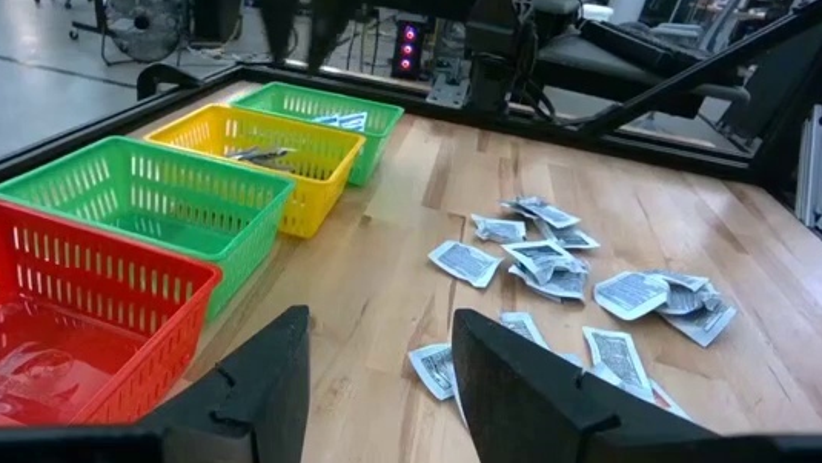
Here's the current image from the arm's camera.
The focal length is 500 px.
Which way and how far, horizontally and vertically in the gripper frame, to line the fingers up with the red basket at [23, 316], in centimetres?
left by 19.4 / down by 8.2
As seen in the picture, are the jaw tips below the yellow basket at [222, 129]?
yes
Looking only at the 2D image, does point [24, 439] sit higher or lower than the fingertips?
lower
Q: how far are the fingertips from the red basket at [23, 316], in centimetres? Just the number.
26.2
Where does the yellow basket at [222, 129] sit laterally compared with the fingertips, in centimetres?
left by 12.8
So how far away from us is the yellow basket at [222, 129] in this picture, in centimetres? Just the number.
48.5
